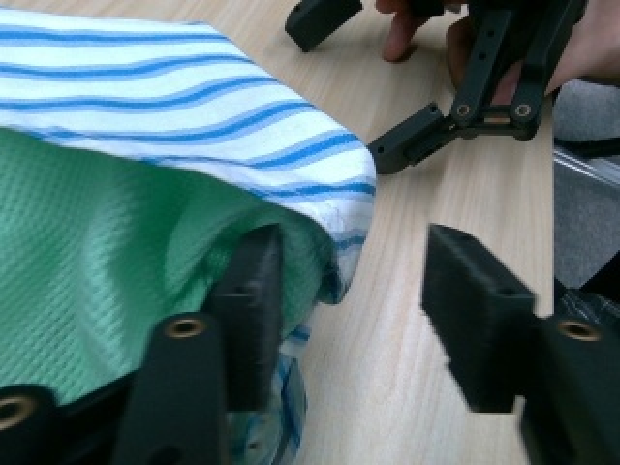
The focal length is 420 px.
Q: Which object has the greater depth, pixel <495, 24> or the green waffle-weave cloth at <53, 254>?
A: Pixel <495, 24> is the farther one.
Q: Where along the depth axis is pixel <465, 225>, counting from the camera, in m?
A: 0.200 m or so.
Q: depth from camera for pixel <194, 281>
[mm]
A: Roughly 124 mm.
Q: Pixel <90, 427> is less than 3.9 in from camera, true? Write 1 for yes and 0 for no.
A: 1
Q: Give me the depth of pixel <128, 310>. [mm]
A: Roughly 109 mm from the viewpoint.
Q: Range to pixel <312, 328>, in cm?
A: Somewhere near 16.0 cm.
